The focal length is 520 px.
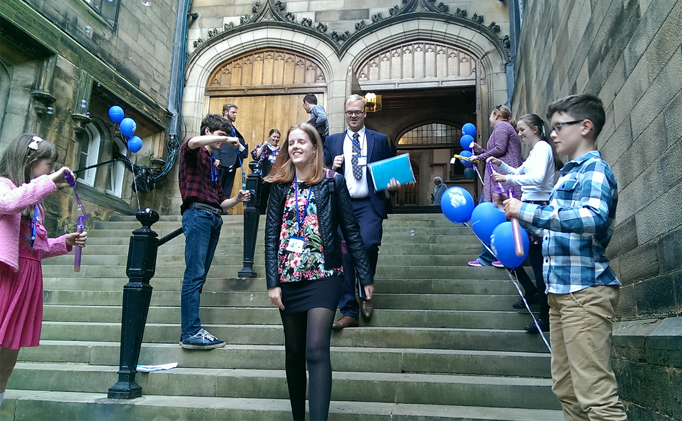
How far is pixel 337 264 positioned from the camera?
2566 mm

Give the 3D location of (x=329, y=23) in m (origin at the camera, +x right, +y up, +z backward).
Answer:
(-0.24, 3.98, -11.02)

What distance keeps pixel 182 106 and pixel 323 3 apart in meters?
3.75

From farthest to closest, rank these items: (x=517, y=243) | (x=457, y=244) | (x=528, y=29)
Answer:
(x=528, y=29), (x=457, y=244), (x=517, y=243)

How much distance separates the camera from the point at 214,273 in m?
5.58

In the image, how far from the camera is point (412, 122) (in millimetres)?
15406

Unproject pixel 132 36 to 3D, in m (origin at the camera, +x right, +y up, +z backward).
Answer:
(-3.92, 3.28, -9.73)

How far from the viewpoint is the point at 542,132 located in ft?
11.7

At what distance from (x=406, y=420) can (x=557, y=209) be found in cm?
152

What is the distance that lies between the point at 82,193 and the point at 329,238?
22.7ft

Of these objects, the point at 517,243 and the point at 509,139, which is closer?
the point at 517,243

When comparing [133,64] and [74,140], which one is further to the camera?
[133,64]

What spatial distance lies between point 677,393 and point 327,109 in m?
9.11

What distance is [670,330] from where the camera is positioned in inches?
90.8

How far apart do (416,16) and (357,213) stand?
25.7 ft

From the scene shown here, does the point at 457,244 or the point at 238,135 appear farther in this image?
the point at 238,135

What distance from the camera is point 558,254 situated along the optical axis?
2135 millimetres

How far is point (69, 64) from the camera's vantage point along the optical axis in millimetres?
7820

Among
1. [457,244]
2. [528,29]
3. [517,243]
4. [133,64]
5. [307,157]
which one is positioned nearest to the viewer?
[517,243]

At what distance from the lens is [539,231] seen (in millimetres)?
2219

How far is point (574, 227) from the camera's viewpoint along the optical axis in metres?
1.98

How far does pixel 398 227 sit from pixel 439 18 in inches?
219

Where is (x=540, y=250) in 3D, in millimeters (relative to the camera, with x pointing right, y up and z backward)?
(1440, -285, -3732)
